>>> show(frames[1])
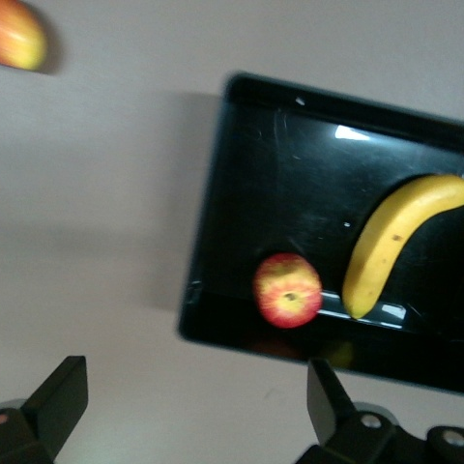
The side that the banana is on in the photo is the right.
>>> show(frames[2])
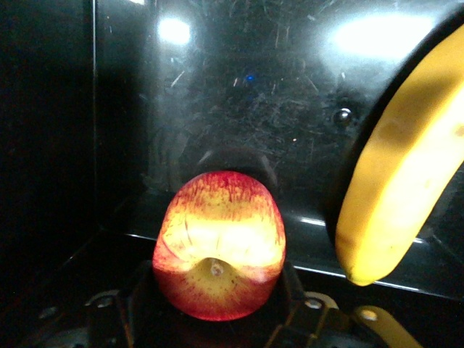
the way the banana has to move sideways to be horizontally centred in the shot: left.
